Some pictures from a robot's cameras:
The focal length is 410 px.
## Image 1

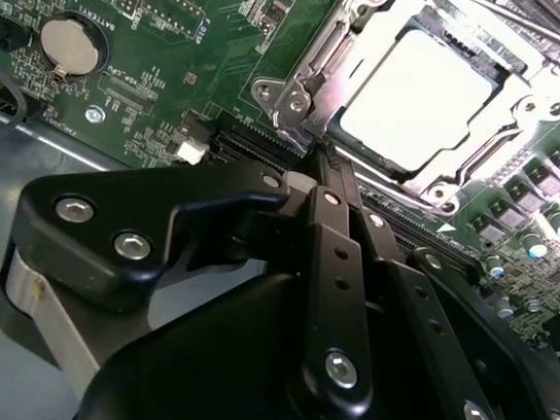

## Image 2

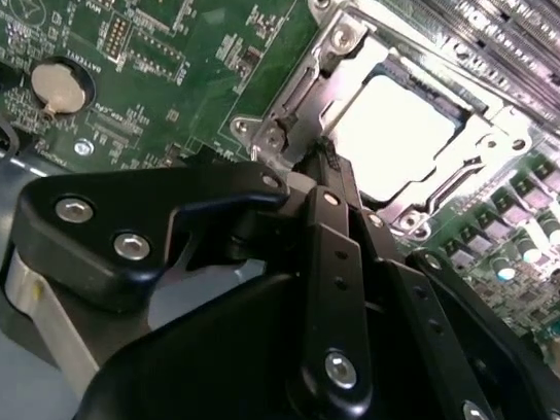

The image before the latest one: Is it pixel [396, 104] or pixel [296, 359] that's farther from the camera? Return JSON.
{"result": "pixel [396, 104]"}
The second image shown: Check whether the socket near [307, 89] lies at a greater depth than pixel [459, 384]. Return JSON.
{"result": true}
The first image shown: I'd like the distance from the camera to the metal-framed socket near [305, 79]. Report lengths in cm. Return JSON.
{"result_cm": 14.4}
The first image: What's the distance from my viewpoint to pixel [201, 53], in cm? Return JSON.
{"result_cm": 14.7}
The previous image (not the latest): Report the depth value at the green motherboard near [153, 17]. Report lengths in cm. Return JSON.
{"result_cm": 14.1}
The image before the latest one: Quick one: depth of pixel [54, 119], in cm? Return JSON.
{"result_cm": 17.0}
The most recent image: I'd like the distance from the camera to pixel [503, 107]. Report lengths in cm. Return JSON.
{"result_cm": 14.7}
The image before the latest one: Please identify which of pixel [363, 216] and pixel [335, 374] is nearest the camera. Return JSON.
{"result": "pixel [335, 374]"}
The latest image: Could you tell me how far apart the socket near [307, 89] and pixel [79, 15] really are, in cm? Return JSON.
{"result_cm": 8.5}
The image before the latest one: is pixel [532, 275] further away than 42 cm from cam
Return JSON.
{"result": false}
